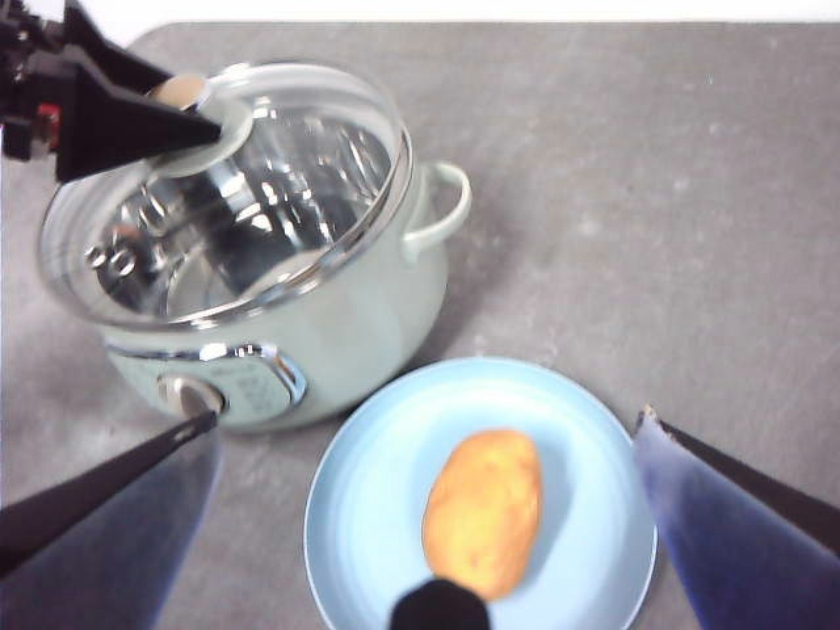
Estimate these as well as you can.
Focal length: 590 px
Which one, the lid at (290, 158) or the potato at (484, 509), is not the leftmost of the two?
the potato

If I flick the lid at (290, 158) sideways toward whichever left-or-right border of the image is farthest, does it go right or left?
right

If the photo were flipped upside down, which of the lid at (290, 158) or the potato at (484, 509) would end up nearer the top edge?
the potato

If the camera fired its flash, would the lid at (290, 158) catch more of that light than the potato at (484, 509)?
no

